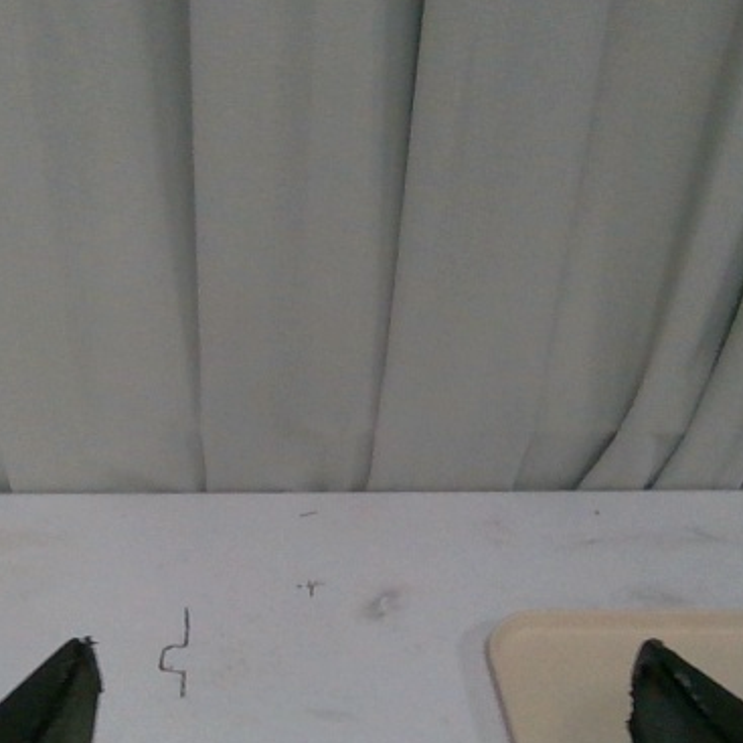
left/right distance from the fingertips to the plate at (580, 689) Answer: Roughly 16.0 cm to the right for the plate at (580, 689).
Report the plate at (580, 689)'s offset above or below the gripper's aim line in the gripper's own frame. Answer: The TCP, moving up or down in gripper coordinates to center on the plate at (580, 689), needs to go 25.5 cm down.
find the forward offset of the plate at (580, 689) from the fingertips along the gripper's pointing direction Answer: It's 24.8 cm.
